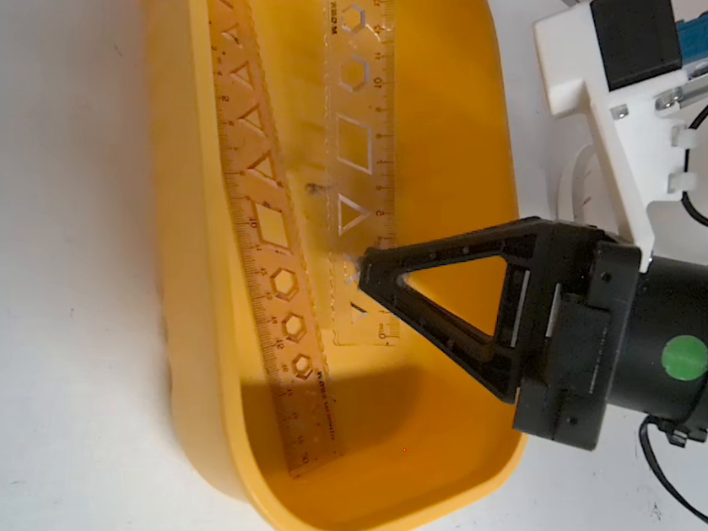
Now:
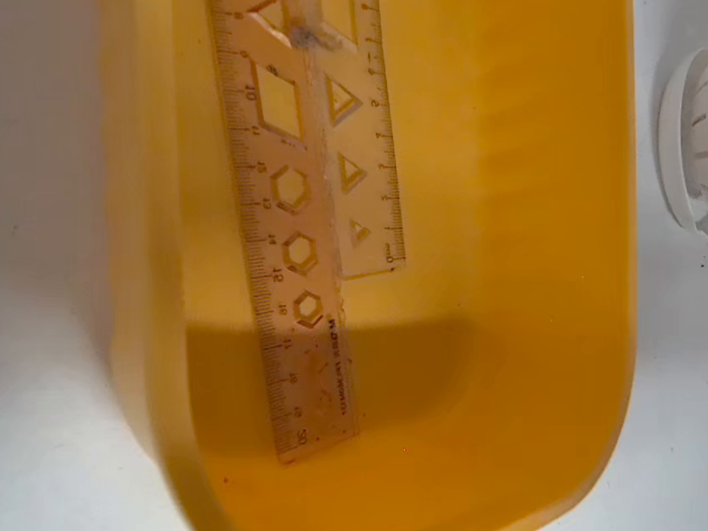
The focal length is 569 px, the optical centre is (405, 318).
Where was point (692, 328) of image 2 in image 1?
hidden
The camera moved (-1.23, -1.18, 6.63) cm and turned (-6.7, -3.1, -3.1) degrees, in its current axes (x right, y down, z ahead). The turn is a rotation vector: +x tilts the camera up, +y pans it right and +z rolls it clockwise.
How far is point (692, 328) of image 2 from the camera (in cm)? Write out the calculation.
Same point in image 1: hidden, so can't triangulate
Depth ≈ 40.4 cm
